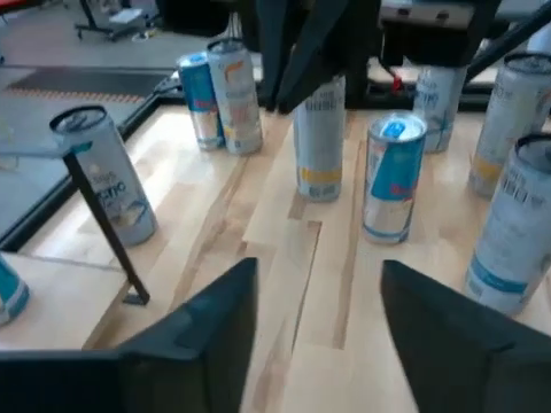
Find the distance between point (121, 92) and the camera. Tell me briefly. About 2.911 meters.
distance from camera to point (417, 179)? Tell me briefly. Estimated at 0.353 meters.
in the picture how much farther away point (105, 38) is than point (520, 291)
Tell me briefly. Just about 3.690 meters.
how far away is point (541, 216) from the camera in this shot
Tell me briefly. 0.248 meters.
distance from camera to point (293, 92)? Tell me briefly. 0.167 meters from the camera.
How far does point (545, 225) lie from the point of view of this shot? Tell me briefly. Point (545, 225) sits about 0.251 meters away.
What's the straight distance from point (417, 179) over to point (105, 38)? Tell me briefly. They're about 4.483 meters apart.
